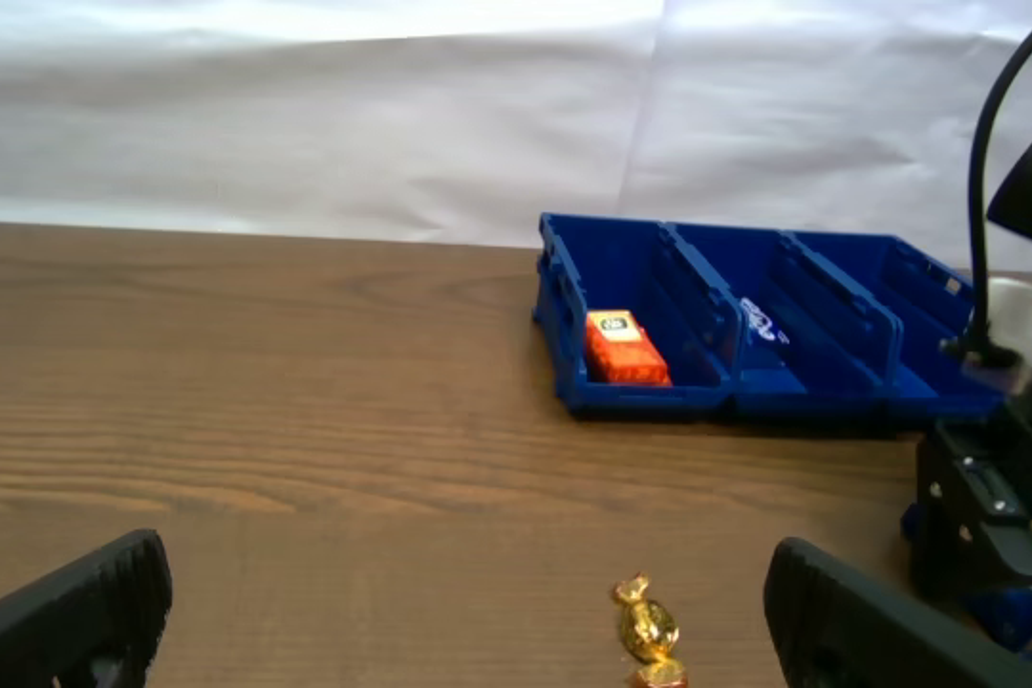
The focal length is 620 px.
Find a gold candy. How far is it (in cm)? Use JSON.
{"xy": [648, 629], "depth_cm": 26.6}
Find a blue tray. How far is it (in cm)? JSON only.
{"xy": [847, 365], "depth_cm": 39.8}
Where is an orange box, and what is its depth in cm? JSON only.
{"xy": [623, 356], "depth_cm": 38.2}
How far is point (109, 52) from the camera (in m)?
0.51
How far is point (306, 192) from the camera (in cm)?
58.1
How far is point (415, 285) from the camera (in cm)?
53.8
